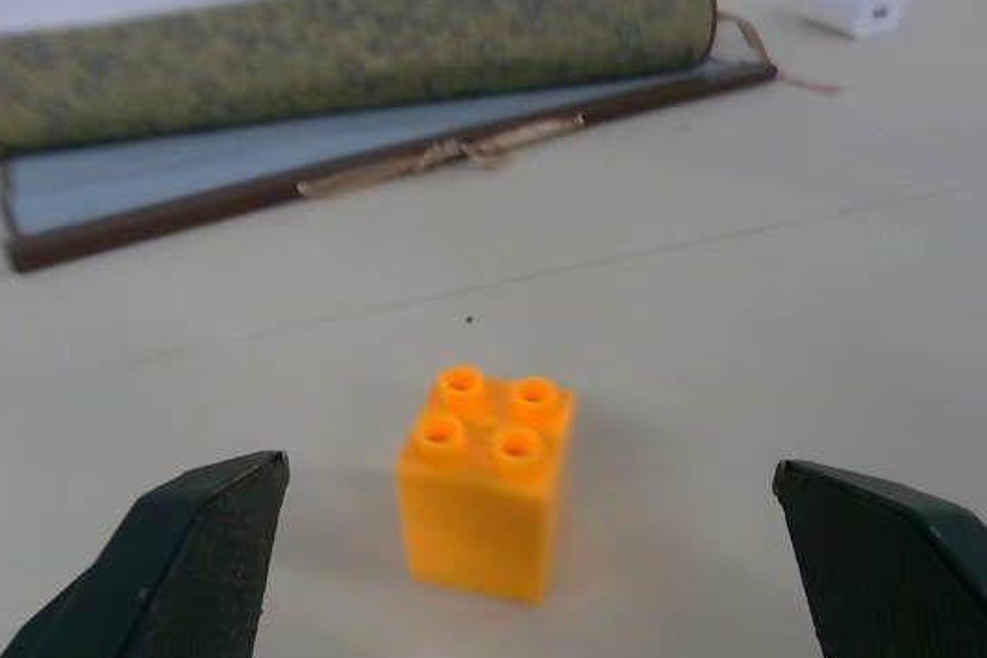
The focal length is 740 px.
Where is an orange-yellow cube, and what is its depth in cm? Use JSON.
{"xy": [486, 475], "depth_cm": 13.8}
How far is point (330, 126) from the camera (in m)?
0.342
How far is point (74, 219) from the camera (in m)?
0.290
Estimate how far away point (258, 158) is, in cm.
32.1
